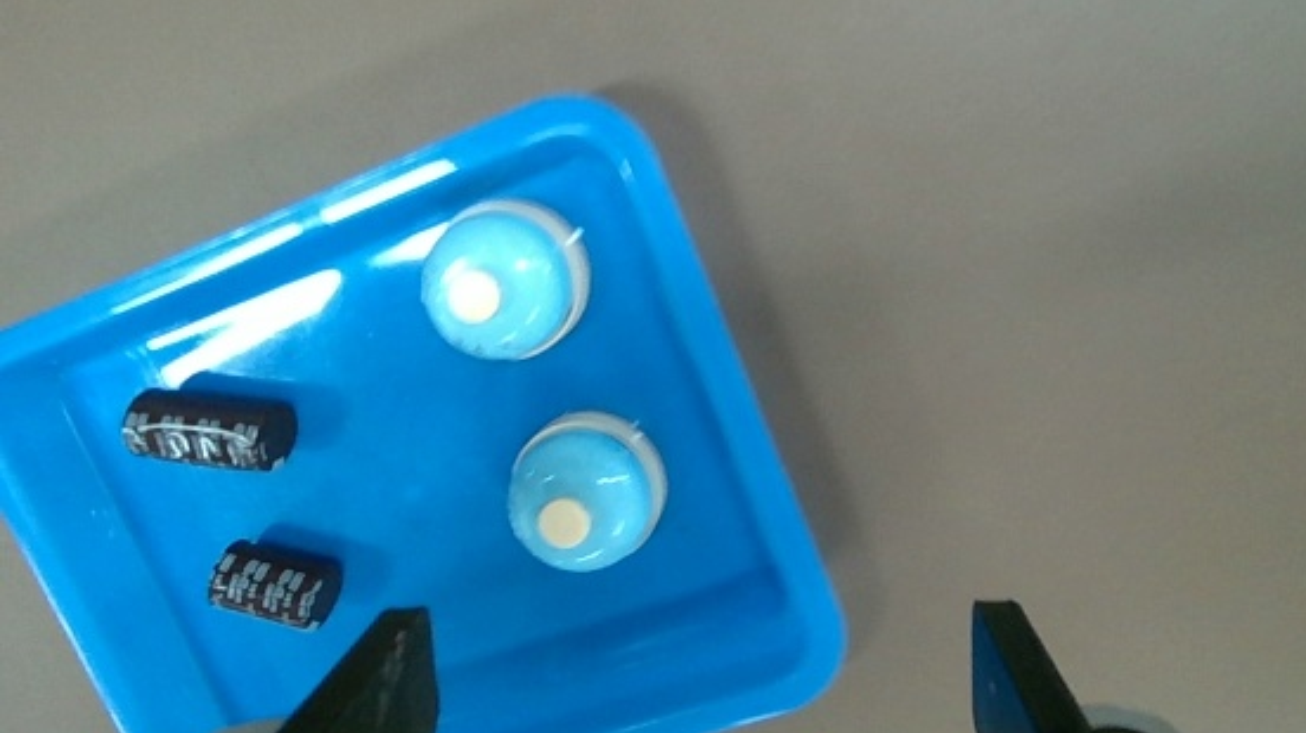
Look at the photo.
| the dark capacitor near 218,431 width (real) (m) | 0.03 |
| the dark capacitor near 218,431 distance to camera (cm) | 37 |
